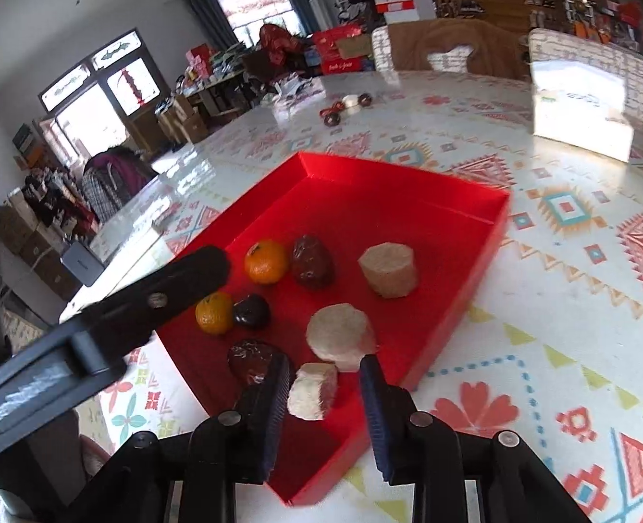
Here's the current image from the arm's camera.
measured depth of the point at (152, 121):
152.8 inches
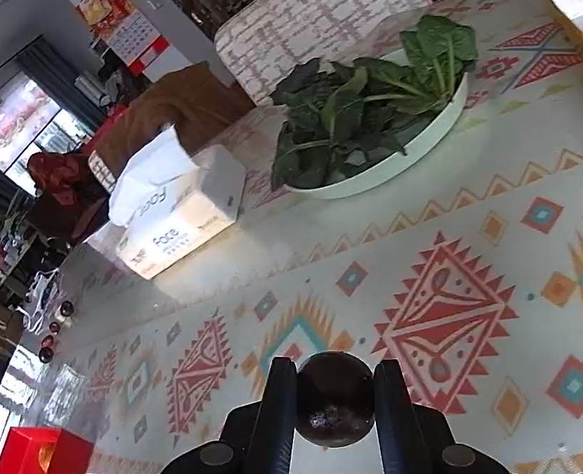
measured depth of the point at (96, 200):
145.2 inches
